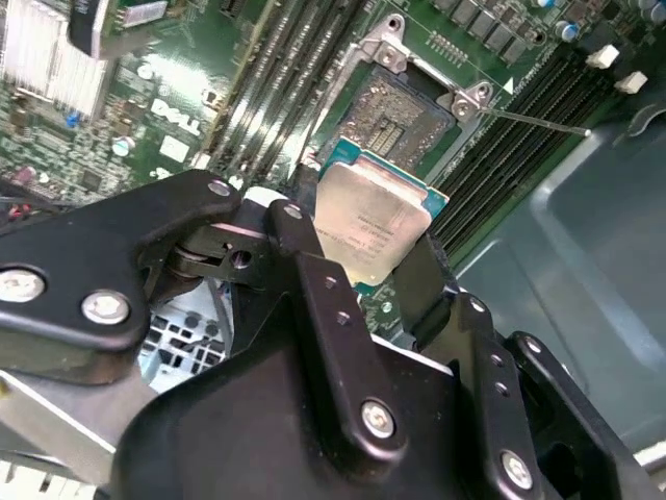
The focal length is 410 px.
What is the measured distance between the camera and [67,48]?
19.4cm

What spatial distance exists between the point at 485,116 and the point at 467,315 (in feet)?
0.460

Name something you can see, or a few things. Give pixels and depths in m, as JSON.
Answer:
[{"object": "motherboard", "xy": [157, 116], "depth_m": 0.220}, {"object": "open socket", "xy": [394, 114], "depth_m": 0.213}, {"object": "cpu", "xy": [369, 219], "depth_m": 0.146}]

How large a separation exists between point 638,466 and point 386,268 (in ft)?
0.305

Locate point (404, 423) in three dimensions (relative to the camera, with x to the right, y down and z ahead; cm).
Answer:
(1.1, 2.7, 6.4)

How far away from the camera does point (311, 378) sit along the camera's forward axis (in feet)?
0.227

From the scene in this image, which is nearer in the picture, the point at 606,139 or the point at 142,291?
the point at 142,291

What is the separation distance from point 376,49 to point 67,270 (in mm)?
178

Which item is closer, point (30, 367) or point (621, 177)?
point (30, 367)

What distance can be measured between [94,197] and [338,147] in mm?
185

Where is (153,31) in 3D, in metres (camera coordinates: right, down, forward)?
(-0.084, -0.102, 0.194)

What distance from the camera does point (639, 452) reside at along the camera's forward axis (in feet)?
0.416

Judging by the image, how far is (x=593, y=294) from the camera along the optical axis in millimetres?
176

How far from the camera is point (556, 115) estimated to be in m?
0.211

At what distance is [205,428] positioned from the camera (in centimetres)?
5.5

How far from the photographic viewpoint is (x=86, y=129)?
0.738 ft

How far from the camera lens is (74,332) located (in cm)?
5.5

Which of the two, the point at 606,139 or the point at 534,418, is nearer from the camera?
the point at 534,418
